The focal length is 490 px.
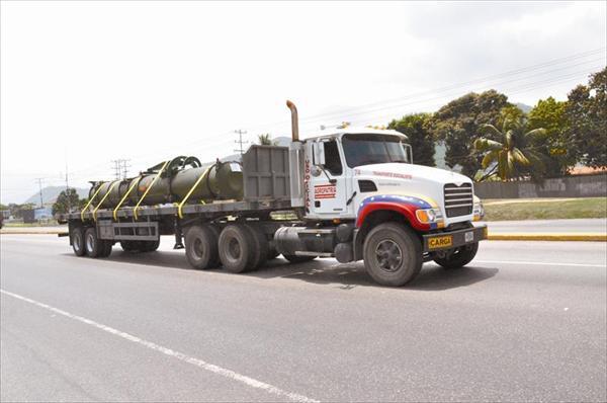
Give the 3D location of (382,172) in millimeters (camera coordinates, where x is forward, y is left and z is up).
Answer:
(8203, -1336, 485)

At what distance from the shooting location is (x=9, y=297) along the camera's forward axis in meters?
8.98

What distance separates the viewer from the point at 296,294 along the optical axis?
7.69 metres

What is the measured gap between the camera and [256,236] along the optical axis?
1016cm

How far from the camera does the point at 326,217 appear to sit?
9078 mm

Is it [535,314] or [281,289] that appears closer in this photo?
[535,314]

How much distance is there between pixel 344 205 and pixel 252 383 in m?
5.00

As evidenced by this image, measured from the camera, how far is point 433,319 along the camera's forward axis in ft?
18.6

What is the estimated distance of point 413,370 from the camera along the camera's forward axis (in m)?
4.16

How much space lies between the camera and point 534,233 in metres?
14.6

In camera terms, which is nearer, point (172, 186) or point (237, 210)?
point (237, 210)

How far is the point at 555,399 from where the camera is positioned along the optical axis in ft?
11.4

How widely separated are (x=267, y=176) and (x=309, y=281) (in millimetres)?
2684

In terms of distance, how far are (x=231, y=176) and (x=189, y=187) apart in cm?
156

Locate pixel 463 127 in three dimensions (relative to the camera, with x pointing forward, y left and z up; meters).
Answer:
(49.78, -16.37, 7.59)

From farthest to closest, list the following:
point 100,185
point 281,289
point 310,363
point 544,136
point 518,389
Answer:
point 544,136 > point 100,185 > point 281,289 > point 310,363 > point 518,389

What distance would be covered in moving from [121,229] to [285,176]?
6.05 meters

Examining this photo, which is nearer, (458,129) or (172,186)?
(172,186)

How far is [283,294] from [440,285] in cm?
249

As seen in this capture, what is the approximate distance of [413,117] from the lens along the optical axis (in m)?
56.7

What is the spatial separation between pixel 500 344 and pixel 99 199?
13734mm

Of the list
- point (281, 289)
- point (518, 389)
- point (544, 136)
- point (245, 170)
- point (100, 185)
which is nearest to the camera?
point (518, 389)

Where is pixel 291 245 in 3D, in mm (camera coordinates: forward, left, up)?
(9555, 228, -862)
